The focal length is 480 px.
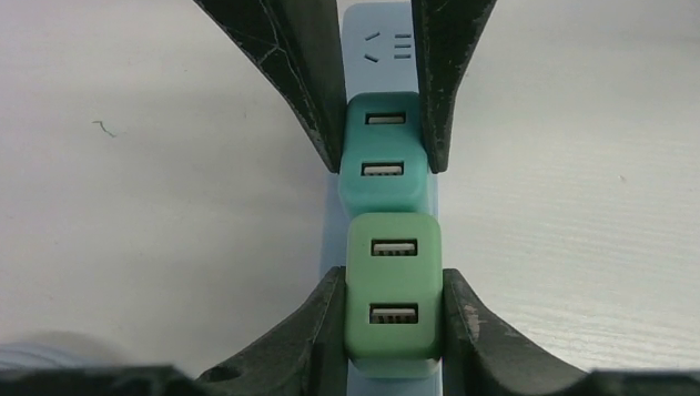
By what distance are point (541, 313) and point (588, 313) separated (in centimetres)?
1.9

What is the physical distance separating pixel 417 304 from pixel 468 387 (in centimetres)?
4.7

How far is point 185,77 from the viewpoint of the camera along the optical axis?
0.880 ft

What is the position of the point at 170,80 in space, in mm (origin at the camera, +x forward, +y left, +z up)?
(269, 94, 62)

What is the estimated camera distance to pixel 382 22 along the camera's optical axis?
0.754ft

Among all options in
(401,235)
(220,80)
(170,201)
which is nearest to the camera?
(401,235)

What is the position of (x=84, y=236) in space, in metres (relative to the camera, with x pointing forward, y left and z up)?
(0.230, 0.119, -0.018)

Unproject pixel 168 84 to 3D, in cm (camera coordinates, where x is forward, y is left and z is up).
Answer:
(26.7, 9.5, 5.9)

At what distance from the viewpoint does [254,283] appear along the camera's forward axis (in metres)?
0.21

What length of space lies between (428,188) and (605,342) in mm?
104

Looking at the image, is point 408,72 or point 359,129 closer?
point 359,129

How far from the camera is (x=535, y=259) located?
0.20 metres

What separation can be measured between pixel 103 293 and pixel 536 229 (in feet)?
0.62

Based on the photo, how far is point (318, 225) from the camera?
216mm

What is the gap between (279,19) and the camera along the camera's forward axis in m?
0.10

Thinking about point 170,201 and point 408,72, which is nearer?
point 408,72

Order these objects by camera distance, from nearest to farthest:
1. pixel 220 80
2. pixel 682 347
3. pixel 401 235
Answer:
pixel 401 235, pixel 682 347, pixel 220 80

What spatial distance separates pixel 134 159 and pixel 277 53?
16.6 centimetres

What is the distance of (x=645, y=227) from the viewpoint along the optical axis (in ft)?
0.64

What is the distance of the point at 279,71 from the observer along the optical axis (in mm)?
113

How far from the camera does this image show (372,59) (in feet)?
0.72

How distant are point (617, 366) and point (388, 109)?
0.13 m

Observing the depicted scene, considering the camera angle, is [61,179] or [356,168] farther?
[61,179]
